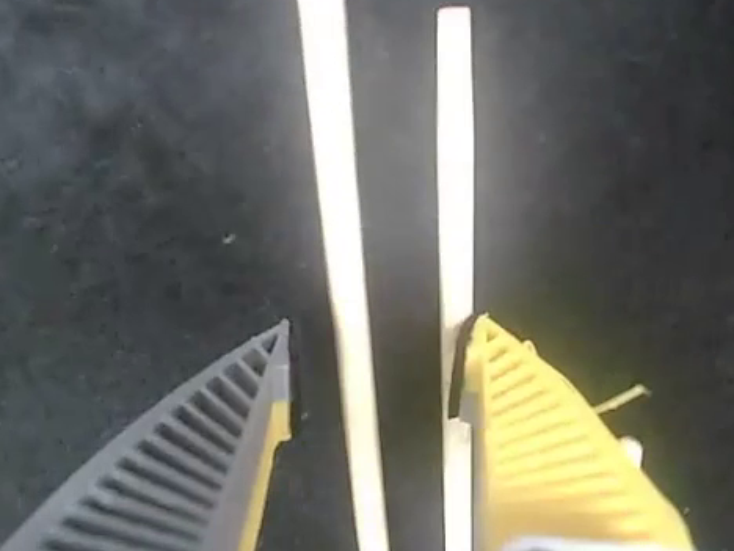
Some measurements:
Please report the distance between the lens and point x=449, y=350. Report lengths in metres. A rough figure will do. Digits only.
0.13
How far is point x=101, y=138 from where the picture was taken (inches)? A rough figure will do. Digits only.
4
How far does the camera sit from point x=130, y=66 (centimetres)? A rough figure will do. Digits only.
10
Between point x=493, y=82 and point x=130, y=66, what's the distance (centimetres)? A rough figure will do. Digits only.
5
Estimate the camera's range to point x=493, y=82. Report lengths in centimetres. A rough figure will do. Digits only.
11
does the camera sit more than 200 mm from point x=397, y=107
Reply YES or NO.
NO
